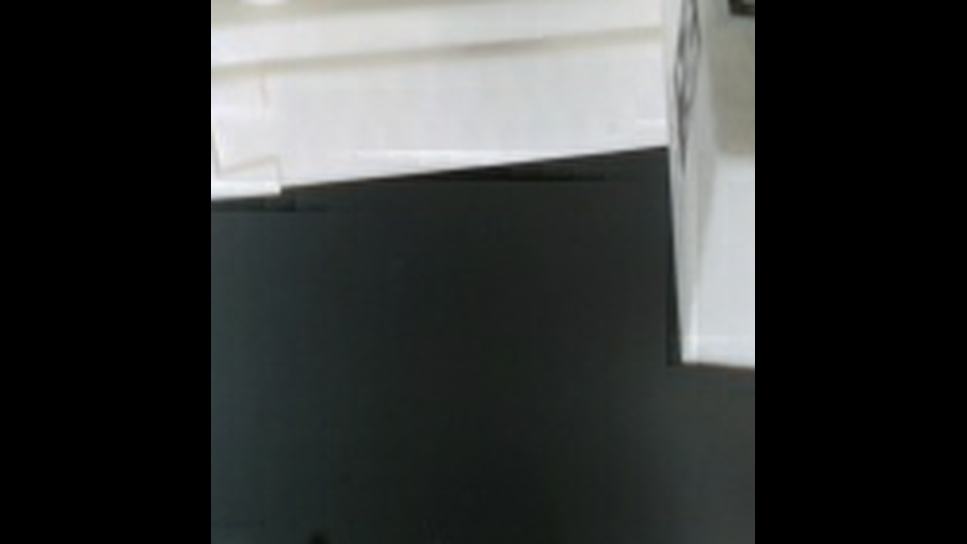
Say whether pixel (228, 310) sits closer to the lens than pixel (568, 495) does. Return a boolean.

True

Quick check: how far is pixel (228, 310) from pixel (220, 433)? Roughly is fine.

38 mm.

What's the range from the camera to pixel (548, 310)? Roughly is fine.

236 mm.

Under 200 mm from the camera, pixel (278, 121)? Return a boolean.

True

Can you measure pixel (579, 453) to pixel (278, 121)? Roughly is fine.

156 mm.

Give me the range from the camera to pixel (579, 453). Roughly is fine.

269 mm.

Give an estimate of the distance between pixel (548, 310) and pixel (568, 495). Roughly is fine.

68 mm.

